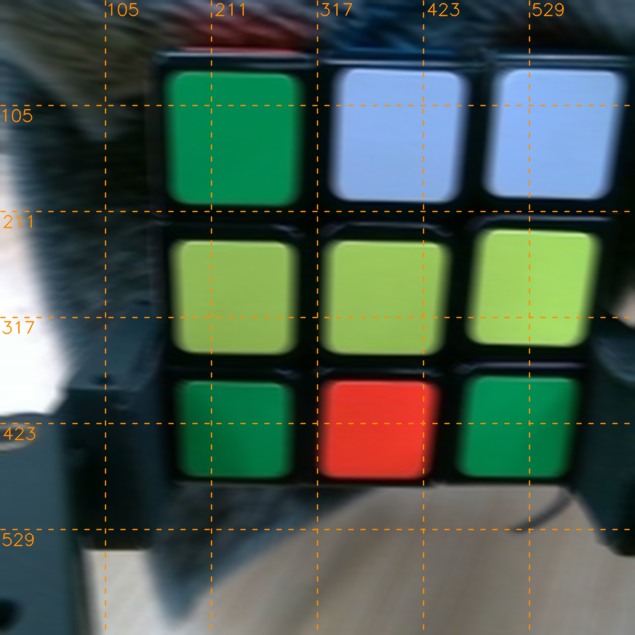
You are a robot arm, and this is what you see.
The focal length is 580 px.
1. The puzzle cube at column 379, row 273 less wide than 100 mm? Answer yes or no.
yes
